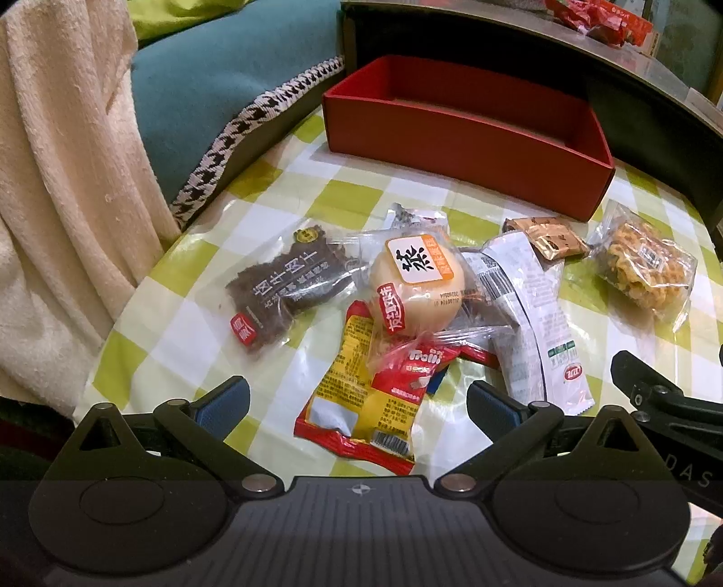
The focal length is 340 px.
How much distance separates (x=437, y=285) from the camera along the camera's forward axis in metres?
0.18

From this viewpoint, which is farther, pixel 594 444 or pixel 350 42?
pixel 350 42

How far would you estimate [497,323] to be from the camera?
188mm

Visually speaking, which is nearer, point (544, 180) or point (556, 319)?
point (556, 319)

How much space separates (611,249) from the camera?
21.9 cm

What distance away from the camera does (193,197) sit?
0.850 feet

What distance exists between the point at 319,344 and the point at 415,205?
0.510ft

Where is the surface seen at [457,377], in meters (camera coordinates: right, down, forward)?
(0.065, 0.049, 0.216)

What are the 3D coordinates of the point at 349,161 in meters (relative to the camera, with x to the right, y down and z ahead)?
(-0.011, -0.151, 0.333)

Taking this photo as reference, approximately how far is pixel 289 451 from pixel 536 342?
0.17m

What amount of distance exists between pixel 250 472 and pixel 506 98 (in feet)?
1.59

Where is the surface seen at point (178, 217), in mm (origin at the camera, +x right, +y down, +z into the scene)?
(-168, -81, 272)

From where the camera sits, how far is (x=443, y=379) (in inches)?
8.34

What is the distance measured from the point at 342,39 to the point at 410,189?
28.5 centimetres

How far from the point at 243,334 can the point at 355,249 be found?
11.2cm

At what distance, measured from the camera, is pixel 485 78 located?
1.155 feet

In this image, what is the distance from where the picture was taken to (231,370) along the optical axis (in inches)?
8.92

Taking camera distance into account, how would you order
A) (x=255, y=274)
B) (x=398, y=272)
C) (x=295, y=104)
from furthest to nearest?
(x=295, y=104) → (x=255, y=274) → (x=398, y=272)

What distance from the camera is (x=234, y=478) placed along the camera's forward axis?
0.06 m

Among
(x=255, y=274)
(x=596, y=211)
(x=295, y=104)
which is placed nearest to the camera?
(x=255, y=274)

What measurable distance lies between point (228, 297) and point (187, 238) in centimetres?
8.4

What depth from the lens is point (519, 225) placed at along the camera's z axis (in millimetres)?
256

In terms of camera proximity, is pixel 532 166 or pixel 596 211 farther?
pixel 596 211
